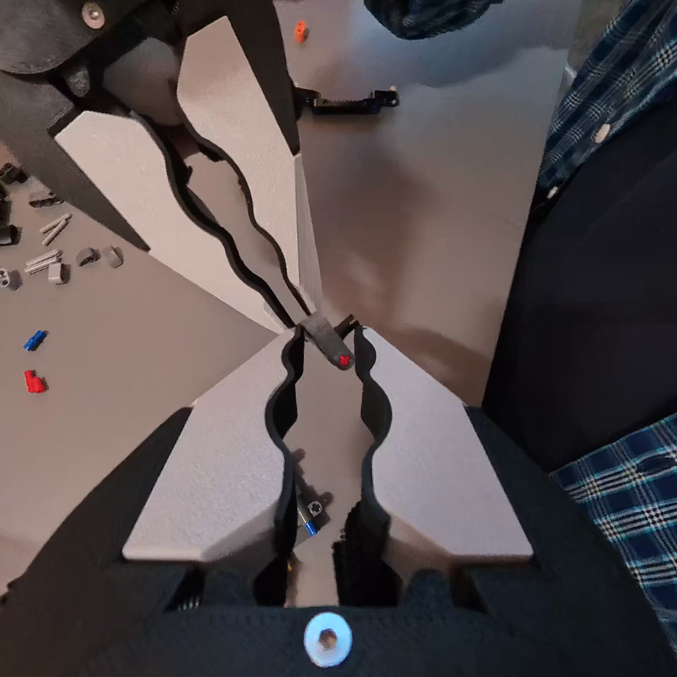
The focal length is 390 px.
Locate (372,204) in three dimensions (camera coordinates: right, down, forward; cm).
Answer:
(2.6, -10.1, 31.1)

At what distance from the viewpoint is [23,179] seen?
310mm

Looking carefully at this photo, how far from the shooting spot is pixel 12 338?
265 millimetres

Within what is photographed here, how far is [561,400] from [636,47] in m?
0.22

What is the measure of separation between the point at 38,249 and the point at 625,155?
39.2 cm

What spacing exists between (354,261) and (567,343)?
15.0 centimetres

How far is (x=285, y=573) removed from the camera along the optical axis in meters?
0.21

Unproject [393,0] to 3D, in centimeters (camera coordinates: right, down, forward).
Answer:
(3.4, -21.2, 26.7)

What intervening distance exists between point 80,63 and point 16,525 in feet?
0.82

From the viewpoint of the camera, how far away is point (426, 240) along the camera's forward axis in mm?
301

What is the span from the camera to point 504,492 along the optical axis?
0.07m

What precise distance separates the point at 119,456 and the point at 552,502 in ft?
0.82

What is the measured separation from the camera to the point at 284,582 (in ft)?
0.70

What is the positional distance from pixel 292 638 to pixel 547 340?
0.781 ft

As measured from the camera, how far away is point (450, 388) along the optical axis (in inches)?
10.26

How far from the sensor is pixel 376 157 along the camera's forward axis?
1.075 feet

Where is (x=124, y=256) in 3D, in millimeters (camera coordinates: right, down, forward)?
(-158, -59, 291)

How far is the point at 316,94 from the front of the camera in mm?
336
